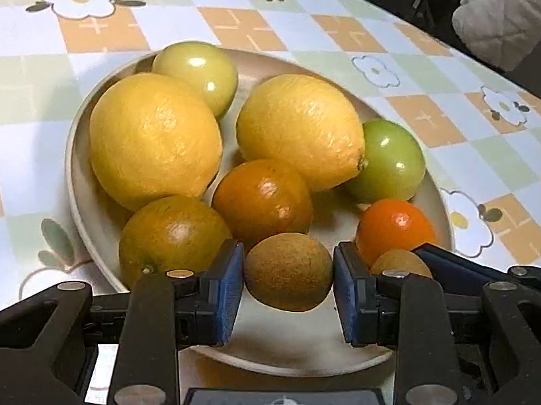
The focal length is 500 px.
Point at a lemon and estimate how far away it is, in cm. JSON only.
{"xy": [155, 140], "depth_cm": 18.4}
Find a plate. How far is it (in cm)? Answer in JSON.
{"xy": [269, 340], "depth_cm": 19.3}
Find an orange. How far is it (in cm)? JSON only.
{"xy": [390, 224], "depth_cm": 22.8}
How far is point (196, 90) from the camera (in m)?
0.23
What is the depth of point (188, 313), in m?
0.10
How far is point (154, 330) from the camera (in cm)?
8.1
